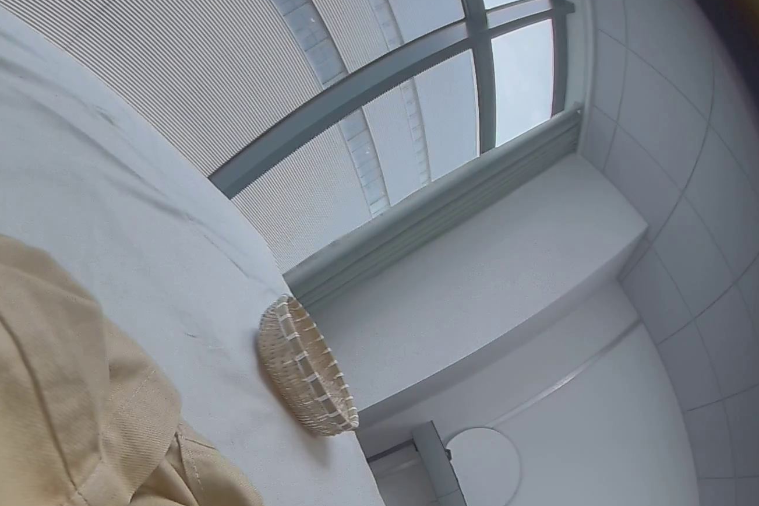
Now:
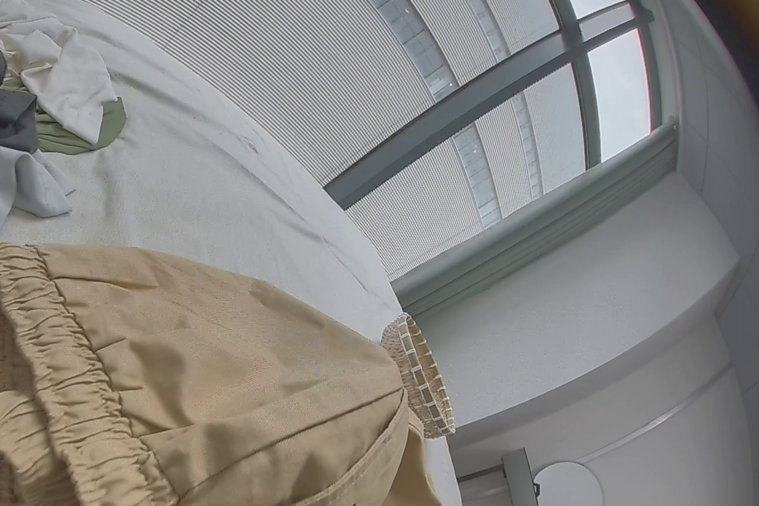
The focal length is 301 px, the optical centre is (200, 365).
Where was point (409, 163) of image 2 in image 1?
[294, 149]
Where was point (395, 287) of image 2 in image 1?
[287, 277]
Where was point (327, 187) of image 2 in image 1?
[209, 176]
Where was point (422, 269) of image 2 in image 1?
[313, 259]
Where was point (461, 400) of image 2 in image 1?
[361, 384]
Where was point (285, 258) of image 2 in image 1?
[111, 227]
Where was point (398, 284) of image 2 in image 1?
[291, 275]
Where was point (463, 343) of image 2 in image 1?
[359, 328]
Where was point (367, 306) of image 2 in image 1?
[247, 292]
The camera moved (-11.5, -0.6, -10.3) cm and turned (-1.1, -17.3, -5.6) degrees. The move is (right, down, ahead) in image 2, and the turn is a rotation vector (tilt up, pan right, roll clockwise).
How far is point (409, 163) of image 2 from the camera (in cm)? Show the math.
In image 1: (294, 149)
Lens distortion: too large to triangulate
Estimated depth: about 100.8 cm
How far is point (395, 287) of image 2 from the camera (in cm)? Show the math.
In image 1: (287, 277)
Lens distortion: too large to triangulate
Estimated depth: about 158.1 cm
